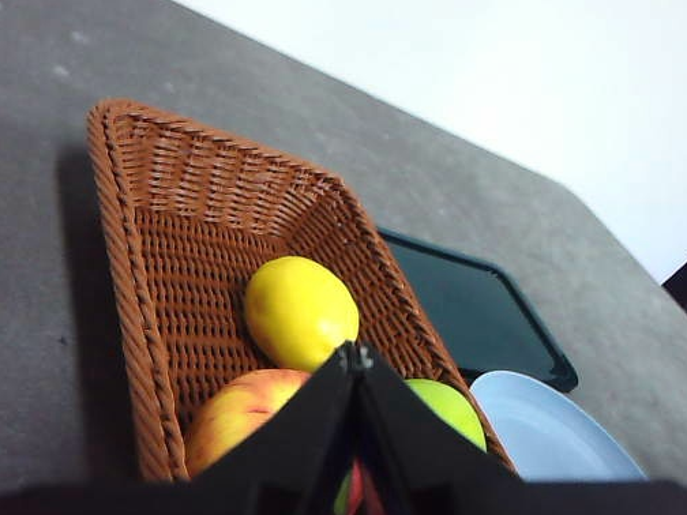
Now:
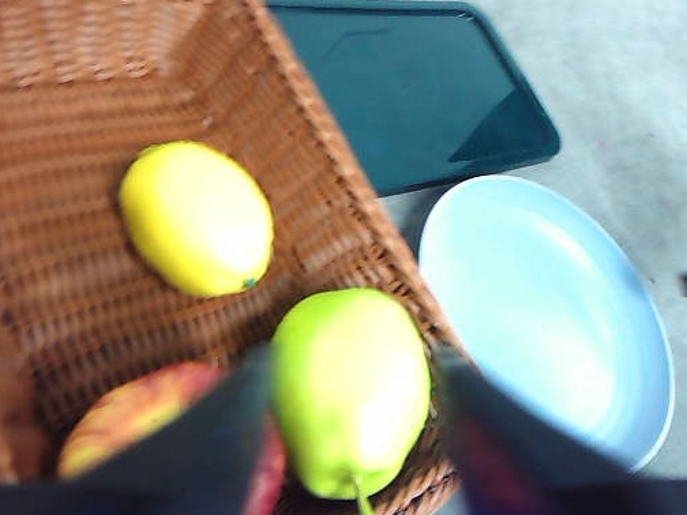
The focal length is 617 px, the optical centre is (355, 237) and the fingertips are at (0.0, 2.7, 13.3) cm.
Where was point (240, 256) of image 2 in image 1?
[338, 332]
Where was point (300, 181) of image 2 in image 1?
[375, 318]
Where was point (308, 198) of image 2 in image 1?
[382, 330]
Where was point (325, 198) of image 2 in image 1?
[396, 330]
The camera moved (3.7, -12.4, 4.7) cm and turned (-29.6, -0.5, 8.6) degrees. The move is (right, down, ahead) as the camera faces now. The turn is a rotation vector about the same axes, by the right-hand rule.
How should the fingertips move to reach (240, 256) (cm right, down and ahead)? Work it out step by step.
Same point in image 1: (338, 332)
Lens distortion: small
Without the rotation = (338, 332) rotated by (29.6, 0.5, -8.6) degrees = (333, 5)
Parallax in y = 5 - 256 = -251 px
Pixels from centre = 5 - 237 = -232 px
Depth = (focal length * move down - pixels from centre * move ahead) / parallax = (617 * (-12.4) - (-232) * 4.7) / (-251) = (-7650.8 - (-1090.4)) / (-251) = -6560.4 / (-251) = 26.1 cm
Right of the camera = (x - centre x) * depth / focal length = (240 - 355) * 26.1 / 617 = -4.9 cm
Down from the camera = (y - centre y) * depth / focal length = (256 - 237) * 26.1 / 617 = 0.8 cm
From the fingertips = (right, down, depth) - fingertips = (-4.9, 0.8, 26.1) - (0.0, 2.7, 13.3) = (-4.9, -1.9, 12.8) cm
Would the fingertips close on that exact spot? no
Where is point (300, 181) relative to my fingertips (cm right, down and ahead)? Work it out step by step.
Same point in image 1: (375, 318)
Lens distortion: small
Without the rotation = (375, 318) rotated by (29.6, 0.5, -8.6) degrees = (369, -17)
Parallax in y = -17 - 181 = -198 px
Pixels from centre = -17 - 237 = -254 px
Depth = (focal length * move down - pixels from centre * move ahead) / parallax = (617 * (-12.4) - (-254) * 4.7) / (-198) = (-7650.8 - (-1193.8)) / (-198) = -6457 / (-198) = 32.6 cm
Right of the camera = (x - centre x) * depth / focal length = (300 - 355) * 32.6 / 617 = -2.9 cm
Down from the camera = (y - centre y) * depth / focal length = (181 - 237) * 32.6 / 617 = -3.0 cm
From the fingertips = (right, down, depth) - fingertips = (-2.9, -3.0, 32.6) - (0.0, 2.7, 13.3) = (-2.9, -5.7, 19.3) cm
Would the fingertips close on that exact spot? no
